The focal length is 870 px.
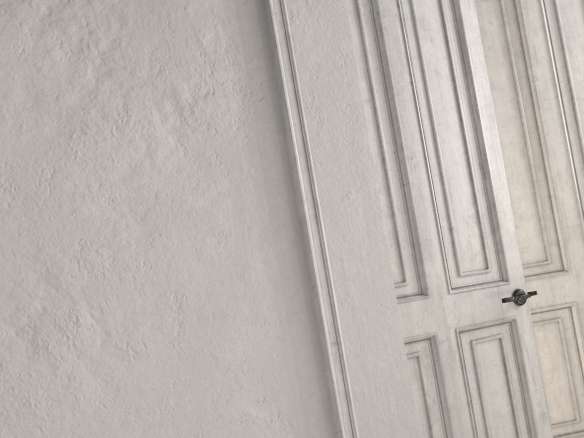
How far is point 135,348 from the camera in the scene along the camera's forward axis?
123 inches

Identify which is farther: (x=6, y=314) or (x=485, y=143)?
(x=485, y=143)

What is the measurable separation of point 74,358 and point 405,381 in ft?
4.55

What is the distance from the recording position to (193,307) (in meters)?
3.24

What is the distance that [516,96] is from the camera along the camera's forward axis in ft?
15.4

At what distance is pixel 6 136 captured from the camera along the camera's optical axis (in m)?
3.04

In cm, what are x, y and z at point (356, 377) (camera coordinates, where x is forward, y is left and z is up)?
(353, -26, -64)

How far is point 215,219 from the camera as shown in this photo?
3.35 metres

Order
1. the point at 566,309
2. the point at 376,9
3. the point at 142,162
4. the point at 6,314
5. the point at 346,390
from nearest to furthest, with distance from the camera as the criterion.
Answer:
the point at 6,314 → the point at 142,162 → the point at 346,390 → the point at 376,9 → the point at 566,309

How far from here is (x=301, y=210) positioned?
3.51m

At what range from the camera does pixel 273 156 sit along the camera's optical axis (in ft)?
11.6

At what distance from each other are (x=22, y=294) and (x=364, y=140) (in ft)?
5.10

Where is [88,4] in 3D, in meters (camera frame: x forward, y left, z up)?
(3.26, 0.73, 0.77)

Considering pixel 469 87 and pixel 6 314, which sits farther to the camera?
pixel 469 87

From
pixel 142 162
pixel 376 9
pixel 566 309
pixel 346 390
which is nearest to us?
pixel 142 162

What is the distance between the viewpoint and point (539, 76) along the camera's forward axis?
4.69 meters

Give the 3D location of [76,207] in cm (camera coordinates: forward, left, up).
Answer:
(311, 74, 4)

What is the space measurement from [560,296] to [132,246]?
2.43m

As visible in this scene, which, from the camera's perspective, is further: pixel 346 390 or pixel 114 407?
pixel 346 390

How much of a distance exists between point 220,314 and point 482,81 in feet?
5.93

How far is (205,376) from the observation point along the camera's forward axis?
322cm

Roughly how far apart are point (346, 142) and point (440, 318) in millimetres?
876

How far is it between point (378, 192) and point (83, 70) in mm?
1325
